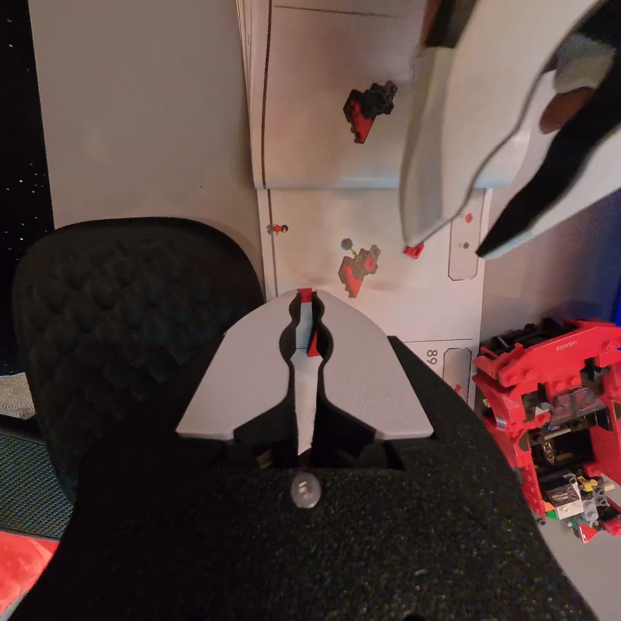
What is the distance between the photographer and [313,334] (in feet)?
0.491

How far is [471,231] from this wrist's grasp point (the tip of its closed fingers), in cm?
9.8

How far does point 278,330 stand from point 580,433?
21.1 centimetres

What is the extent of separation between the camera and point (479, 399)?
166 mm

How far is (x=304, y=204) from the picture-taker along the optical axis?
0.141 m

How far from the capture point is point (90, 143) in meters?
0.132

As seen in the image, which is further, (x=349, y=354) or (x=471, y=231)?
(x=471, y=231)

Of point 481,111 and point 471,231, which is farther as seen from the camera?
point 471,231

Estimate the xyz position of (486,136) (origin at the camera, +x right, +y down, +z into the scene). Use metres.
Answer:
(0.045, -0.045, 0.067)

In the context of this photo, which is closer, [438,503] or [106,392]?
[438,503]

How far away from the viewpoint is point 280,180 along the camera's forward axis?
0.132m

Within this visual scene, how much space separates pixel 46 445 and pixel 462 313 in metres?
0.245

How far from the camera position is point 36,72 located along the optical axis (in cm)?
12.5

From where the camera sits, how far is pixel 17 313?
0.129 m

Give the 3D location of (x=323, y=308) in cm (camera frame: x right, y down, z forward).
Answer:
(0.6, -0.1, 10.9)

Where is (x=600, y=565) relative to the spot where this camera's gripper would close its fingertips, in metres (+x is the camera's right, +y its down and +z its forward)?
(0.220, 0.202, 0.053)

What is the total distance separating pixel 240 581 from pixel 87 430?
151 mm

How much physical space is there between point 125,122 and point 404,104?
0.141m

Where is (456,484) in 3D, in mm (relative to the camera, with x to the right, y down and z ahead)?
(30, 36, 54)

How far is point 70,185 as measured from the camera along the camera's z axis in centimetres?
13.5

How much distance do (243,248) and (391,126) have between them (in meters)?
0.100

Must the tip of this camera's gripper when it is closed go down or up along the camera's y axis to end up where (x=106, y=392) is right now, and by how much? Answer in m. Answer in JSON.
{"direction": "down", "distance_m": 0.053}

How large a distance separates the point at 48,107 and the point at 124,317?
0.109 meters

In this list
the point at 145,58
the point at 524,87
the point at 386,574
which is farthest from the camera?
the point at 145,58

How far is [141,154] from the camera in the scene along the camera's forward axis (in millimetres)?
134

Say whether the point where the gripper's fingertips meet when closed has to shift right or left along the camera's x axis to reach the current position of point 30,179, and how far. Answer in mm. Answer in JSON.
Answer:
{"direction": "left", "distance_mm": 142}

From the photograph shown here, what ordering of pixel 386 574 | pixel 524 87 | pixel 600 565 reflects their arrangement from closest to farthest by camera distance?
pixel 386 574 < pixel 524 87 < pixel 600 565
